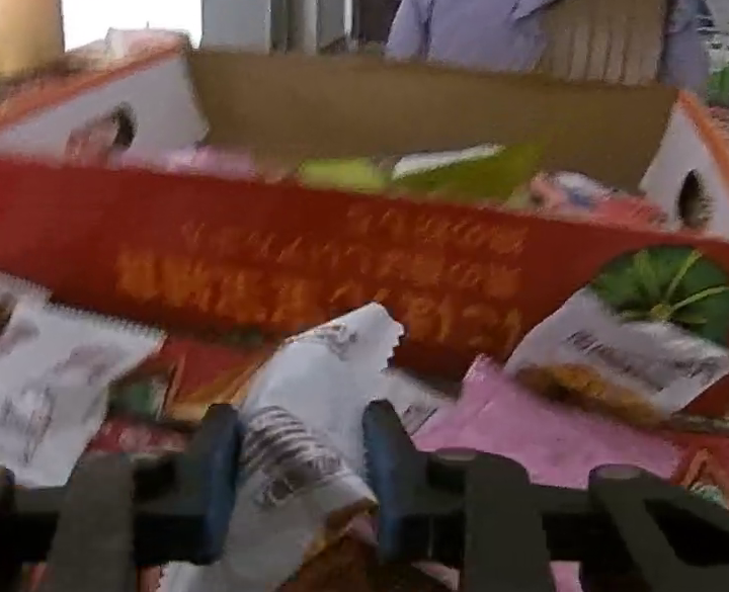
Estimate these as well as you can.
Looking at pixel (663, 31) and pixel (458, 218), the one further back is pixel (663, 31).
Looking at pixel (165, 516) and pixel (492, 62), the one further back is pixel (492, 62).
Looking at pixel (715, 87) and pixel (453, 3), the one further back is pixel (715, 87).
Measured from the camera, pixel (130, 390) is 10 inches away.
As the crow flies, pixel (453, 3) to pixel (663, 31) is 14 inches.
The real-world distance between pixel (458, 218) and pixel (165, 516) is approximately 6 inches.
